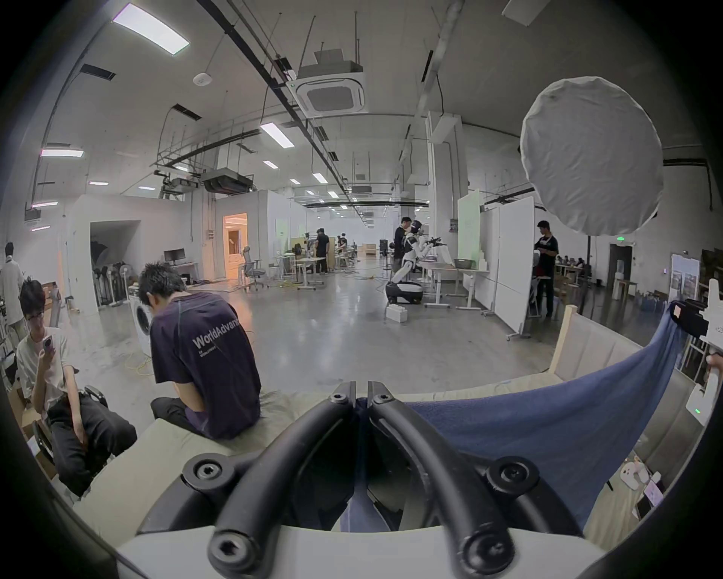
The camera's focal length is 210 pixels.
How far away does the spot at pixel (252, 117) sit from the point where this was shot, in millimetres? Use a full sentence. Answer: The z-distance from the camera to the spot at pixel (252, 117) is 3412 mm.
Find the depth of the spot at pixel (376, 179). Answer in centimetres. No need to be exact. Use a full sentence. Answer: Along the camera's viewing axis, the spot at pixel (376, 179) is 681 cm out.
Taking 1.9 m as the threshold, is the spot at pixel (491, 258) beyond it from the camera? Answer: yes
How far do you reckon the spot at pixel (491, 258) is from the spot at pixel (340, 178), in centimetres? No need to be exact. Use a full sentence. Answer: The spot at pixel (491, 258) and the spot at pixel (340, 178) are 567 cm apart.
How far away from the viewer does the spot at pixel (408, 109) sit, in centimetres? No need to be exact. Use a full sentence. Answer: From where the picture was taken, the spot at pixel (408, 109) is about 419 cm away.
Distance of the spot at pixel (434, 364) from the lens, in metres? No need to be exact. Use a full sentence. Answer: Relative to the camera, the spot at pixel (434, 364) sits at a depth of 1.96 m.
